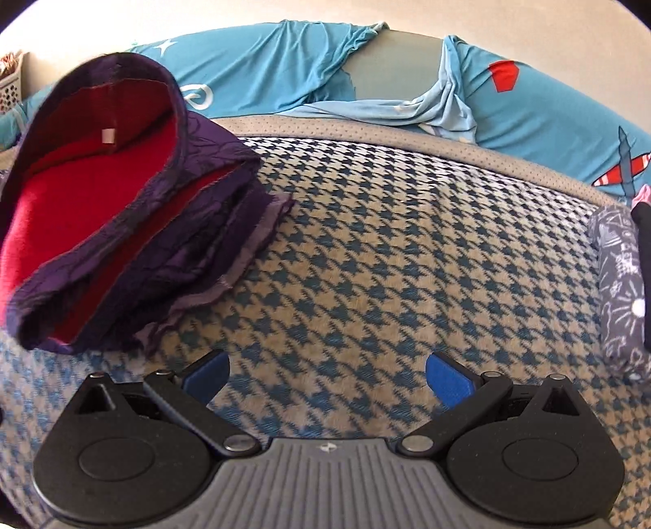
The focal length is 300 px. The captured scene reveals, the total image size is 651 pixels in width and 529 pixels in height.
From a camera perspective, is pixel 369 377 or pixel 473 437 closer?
pixel 473 437

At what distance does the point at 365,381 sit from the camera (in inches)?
6.97

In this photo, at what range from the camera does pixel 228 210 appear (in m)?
0.226

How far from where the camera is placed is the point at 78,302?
0.129 meters

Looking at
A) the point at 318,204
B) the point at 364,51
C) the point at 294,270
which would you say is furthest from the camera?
the point at 364,51

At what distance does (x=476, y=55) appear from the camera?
307 mm

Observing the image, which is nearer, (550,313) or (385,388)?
(385,388)

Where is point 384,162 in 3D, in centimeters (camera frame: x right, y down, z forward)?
(6.9, -14.3, 33.8)

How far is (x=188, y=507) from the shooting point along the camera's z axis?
36 mm

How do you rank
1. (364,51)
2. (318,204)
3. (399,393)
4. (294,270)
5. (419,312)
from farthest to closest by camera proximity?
1. (364,51)
2. (318,204)
3. (294,270)
4. (419,312)
5. (399,393)

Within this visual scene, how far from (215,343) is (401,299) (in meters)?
0.135

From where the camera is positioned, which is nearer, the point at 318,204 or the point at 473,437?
the point at 473,437

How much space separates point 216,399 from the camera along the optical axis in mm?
164

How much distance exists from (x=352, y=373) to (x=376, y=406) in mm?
26

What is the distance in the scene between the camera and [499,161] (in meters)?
0.354

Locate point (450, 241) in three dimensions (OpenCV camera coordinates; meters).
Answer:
(0.112, -0.037, 0.258)

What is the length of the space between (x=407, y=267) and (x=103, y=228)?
21.4cm

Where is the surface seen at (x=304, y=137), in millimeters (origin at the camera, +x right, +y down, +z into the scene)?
(-30, -198, 382)

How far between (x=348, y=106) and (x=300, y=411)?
1.240ft

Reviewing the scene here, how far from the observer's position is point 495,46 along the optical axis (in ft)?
1.098

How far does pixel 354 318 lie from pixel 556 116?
458mm

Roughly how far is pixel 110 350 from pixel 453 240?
300 millimetres

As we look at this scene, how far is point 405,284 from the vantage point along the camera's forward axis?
0.739ft
